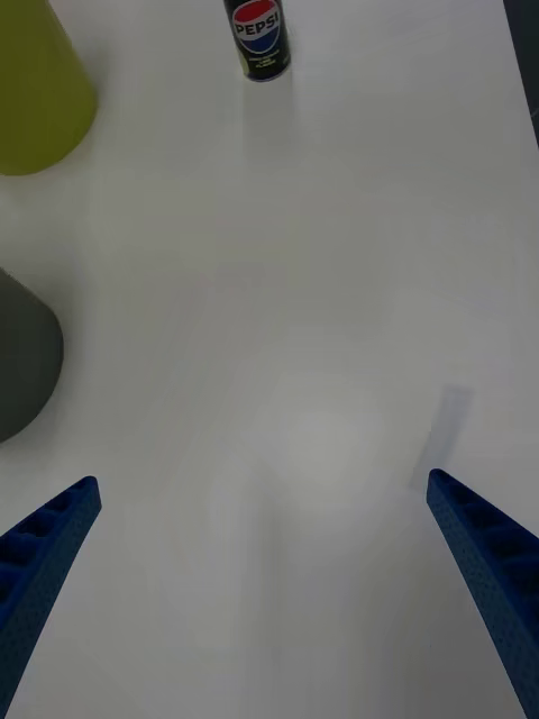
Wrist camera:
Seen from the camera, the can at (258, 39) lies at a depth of 0.423 m.
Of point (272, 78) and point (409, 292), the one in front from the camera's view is point (409, 292).
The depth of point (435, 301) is 0.360 m.
